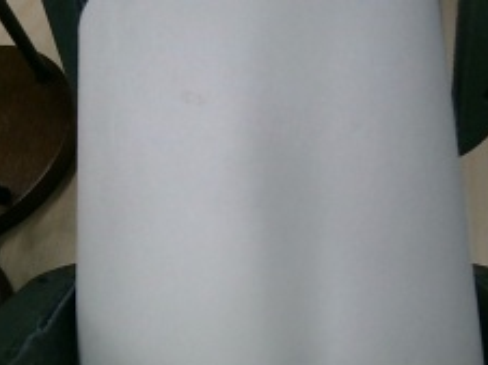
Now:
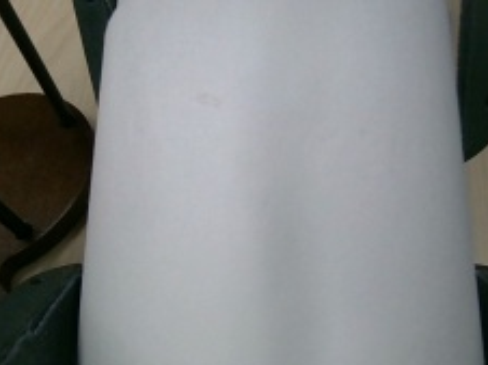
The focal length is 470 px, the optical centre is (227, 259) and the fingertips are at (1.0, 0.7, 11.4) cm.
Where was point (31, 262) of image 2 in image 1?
[11, 227]
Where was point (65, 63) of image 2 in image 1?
[39, 12]
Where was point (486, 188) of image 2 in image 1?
out of view
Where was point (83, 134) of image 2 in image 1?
[60, 90]
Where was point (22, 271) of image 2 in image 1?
[2, 237]
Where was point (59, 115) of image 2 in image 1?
[34, 69]
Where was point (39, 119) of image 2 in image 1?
[14, 74]
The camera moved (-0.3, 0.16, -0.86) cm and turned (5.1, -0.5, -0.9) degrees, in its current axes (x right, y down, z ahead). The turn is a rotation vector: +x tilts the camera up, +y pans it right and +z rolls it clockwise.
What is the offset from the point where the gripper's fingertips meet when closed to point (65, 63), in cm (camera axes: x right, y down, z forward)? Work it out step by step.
Match in image 1: (39, 12)
Lens distortion: small
Corrected for the turn = (39, 12) rotated by (-5.1, 0.5, 0.9) degrees = (55, 61)
Shift in x = 55 - 65 = -10 px
Pixels from centre = 55 - 227 = -172 px
Depth = (focal length * move right - pixels from centre * move ahead) / shift = (470 * (-0.3) - (-172) * (-0.86)) / (-10) = (-141 - 147.92) / (-10) = -288.92 / (-10) = 28.9 cm
Right of the camera = (x - centre x) * depth / focal length = (65 - 227) * 28.9 / 470 = -10.0 cm
Down from the camera = (y - centre y) * depth / focal length = (63 - 259) * 28.9 / 470 = -12.1 cm
From the fingertips = (right, down, depth) - fingertips = (-10.0, -12.1, 28.9) - (1.0, 0.7, 11.4) = (-11.0, -12.8, 17.5) cm
Between the fingers? no
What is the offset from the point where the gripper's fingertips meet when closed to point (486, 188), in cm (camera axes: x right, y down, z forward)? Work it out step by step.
Match in image 1: out of view, so can't triangulate
Estimated depth: about 19.3 cm
Right of the camera = (x - centre x) * depth / focal length = (486 - 227) * 19.3 / 470 = 10.6 cm
Down from the camera = (y - centre y) * depth / focal length = (188 - 259) * 19.3 / 470 = -2.9 cm
From the fingertips = (right, down, depth) - fingertips = (10.6, -2.9, 19.3) - (1.0, 0.7, 11.4) = (9.6, -3.6, 7.9) cm
Between the fingers? no
